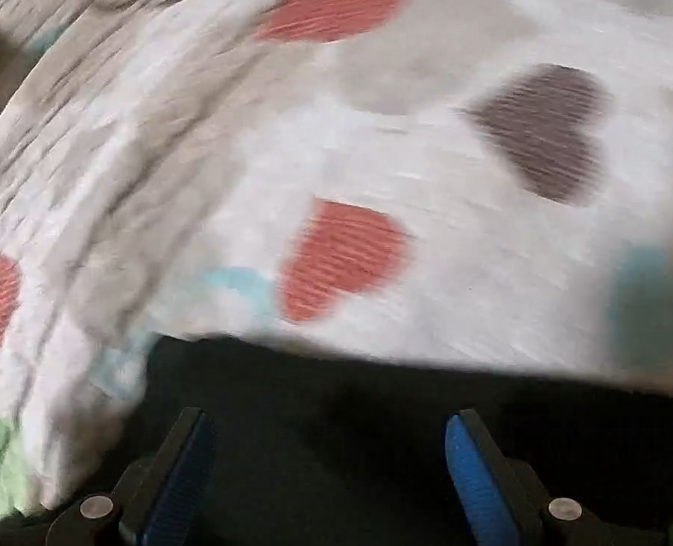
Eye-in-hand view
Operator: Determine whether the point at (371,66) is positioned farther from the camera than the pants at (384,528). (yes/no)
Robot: Yes
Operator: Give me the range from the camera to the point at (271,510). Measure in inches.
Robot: Roughly 6.0 in
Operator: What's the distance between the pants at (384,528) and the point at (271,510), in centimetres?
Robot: Roughly 4.3 cm
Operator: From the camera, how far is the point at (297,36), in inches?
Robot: Roughly 9.8 in
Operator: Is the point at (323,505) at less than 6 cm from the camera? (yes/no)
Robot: No
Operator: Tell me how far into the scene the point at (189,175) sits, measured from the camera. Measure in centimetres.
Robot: Roughly 23.3 cm
